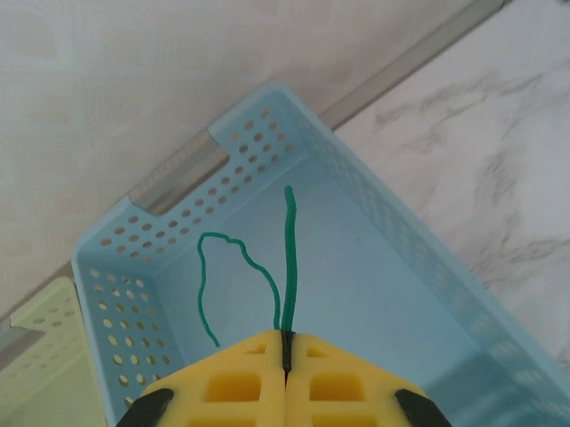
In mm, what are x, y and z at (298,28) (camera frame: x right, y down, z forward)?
(11, -141, 271)

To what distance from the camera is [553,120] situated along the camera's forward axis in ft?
0.836

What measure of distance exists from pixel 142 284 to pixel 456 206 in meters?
0.267

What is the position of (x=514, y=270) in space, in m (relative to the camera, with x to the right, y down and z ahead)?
(0.149, 0.037, 0.229)

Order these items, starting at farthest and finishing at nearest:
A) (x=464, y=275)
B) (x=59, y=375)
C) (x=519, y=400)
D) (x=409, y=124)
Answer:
1. (x=59, y=375)
2. (x=409, y=124)
3. (x=519, y=400)
4. (x=464, y=275)

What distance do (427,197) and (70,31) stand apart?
0.256 meters

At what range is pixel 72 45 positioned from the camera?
20.7 cm

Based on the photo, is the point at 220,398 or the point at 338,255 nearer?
the point at 220,398

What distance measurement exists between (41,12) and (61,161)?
0.343ft

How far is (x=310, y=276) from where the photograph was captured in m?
0.278

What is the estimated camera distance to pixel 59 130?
0.240 meters

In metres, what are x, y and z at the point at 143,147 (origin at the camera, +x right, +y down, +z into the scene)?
(-0.113, -0.053, 0.285)

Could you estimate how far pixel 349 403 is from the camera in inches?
2.37

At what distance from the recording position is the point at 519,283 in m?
0.226

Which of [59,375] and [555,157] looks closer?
[555,157]

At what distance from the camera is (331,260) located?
0.903 feet

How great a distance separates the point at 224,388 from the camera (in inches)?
2.83

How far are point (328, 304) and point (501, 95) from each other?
0.690 ft

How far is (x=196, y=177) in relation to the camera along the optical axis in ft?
0.918

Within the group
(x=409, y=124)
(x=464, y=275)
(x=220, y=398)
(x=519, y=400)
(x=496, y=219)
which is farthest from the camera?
(x=409, y=124)

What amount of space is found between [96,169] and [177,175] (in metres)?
0.067

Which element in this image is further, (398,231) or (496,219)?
(496,219)
